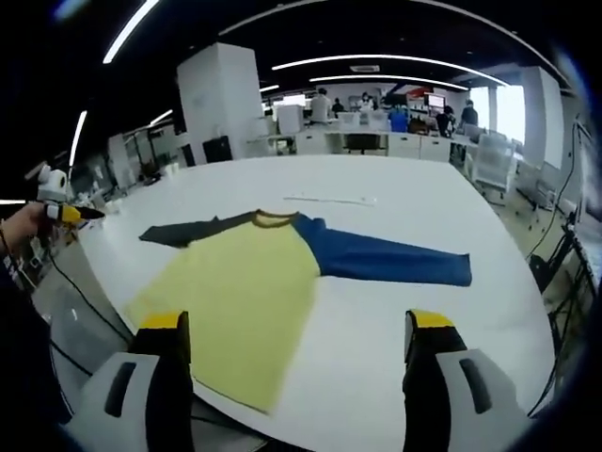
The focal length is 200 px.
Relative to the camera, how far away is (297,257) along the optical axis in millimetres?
386

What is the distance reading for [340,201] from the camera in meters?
0.569

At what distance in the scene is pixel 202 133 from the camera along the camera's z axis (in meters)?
2.777

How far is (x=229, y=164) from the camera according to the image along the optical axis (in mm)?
1277

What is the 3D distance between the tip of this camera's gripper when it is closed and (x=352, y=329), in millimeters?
158

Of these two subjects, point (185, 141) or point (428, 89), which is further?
point (428, 89)

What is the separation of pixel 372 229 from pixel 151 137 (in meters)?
6.944

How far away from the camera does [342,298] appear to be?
0.291 meters

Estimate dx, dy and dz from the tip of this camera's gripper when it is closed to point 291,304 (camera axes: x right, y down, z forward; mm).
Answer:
(-21, 66, 165)

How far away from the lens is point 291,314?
10.94 inches

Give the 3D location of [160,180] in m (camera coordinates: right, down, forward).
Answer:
(-1.185, -0.401, 1.400)

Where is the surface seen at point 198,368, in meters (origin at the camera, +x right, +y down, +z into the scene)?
(-0.141, 0.201, 0.203)

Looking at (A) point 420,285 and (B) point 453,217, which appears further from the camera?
(B) point 453,217

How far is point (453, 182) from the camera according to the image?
0.611 meters

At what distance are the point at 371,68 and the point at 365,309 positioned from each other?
263.22 inches

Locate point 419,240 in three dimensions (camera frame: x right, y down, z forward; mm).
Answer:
(263, 30, 372)

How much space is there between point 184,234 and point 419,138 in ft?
7.723

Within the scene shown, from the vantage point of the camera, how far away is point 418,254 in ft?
1.097

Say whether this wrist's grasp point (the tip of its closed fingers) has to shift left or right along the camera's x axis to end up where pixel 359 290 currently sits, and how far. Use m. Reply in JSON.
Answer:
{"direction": "right", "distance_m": 0.090}

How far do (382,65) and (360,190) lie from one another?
6.205 meters

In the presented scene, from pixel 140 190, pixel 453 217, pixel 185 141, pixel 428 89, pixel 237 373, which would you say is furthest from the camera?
pixel 428 89

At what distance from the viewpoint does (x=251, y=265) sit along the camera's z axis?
1.264ft

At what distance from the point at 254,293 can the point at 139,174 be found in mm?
6762

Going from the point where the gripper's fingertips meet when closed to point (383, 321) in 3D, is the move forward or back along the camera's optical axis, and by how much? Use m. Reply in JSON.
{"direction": "forward", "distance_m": 0.114}

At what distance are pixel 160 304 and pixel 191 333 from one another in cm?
11.6

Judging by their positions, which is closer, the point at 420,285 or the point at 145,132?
the point at 420,285

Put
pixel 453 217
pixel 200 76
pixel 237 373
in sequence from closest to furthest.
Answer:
pixel 237 373 < pixel 453 217 < pixel 200 76
